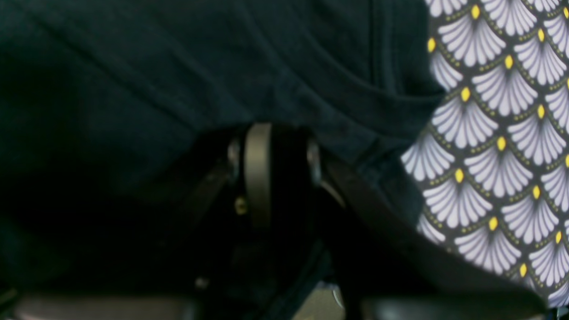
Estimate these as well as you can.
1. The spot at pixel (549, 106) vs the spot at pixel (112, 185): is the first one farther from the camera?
Yes.
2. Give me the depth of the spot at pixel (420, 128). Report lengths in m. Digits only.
0.118
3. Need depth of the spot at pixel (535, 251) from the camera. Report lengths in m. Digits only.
0.127
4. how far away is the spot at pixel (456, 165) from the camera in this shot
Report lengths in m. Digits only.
0.124
